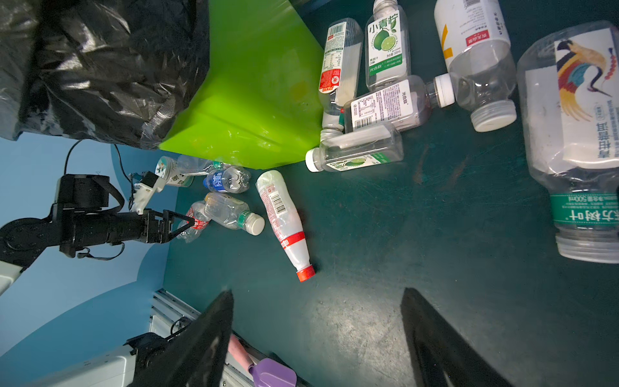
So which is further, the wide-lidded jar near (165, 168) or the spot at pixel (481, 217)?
the wide-lidded jar near (165, 168)

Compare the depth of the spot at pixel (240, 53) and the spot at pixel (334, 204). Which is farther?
the spot at pixel (334, 204)

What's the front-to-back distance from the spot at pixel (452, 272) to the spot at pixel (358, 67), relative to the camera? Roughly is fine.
120 mm

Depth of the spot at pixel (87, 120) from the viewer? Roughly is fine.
238 mm

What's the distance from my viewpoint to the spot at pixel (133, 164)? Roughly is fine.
708 mm

